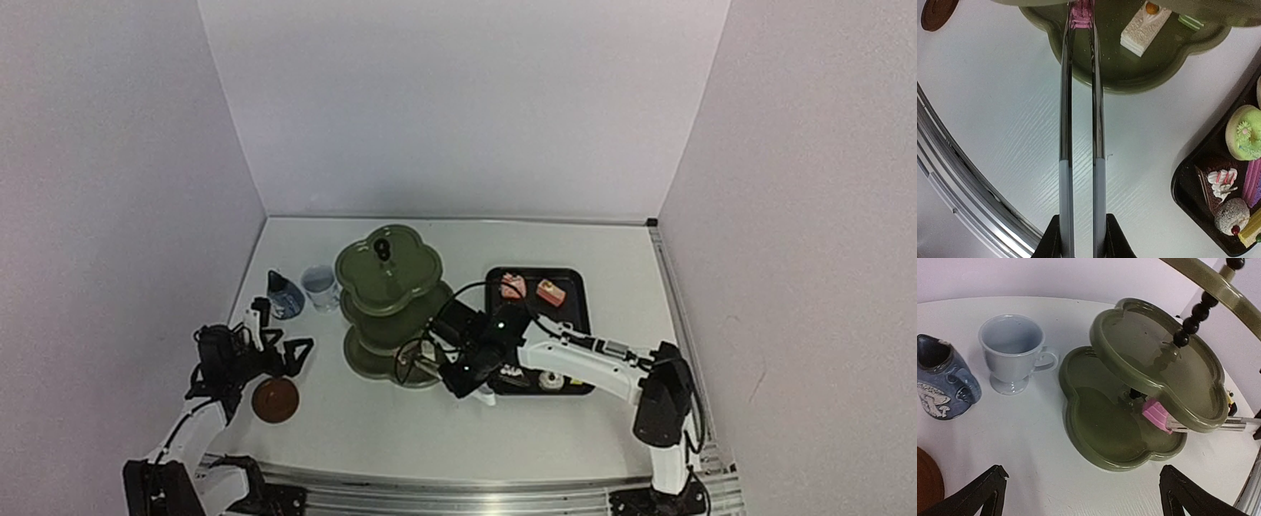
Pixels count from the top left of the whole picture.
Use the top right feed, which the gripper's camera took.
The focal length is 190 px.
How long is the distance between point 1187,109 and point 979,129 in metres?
0.276

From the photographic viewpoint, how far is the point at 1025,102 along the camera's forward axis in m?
0.219

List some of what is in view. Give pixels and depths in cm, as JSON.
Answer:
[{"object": "white slice", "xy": [1145, 27], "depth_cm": 15.2}, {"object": "black tray", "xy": [1183, 196], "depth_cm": 19.4}]

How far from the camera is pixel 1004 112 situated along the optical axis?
22.6 centimetres

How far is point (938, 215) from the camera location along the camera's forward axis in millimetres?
276

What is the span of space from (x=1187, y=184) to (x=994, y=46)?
0.311 metres

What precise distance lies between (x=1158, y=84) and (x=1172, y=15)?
0.089 metres

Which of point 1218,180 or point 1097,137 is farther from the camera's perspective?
point 1218,180

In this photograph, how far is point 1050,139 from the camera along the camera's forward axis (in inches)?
8.71

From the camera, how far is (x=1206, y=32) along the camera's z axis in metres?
0.163

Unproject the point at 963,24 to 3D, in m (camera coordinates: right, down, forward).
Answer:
(-0.192, -0.166, 0.217)

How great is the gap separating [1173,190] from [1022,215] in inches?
8.34

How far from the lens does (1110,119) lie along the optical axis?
0.207 meters

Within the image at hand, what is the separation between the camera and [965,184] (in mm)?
246

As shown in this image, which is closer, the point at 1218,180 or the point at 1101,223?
the point at 1101,223

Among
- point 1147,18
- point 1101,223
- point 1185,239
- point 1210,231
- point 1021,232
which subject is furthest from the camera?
point 1021,232

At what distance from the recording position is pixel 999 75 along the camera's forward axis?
0.219 metres

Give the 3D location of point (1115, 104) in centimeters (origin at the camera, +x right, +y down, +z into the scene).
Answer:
(3.4, -2.7, 20.4)
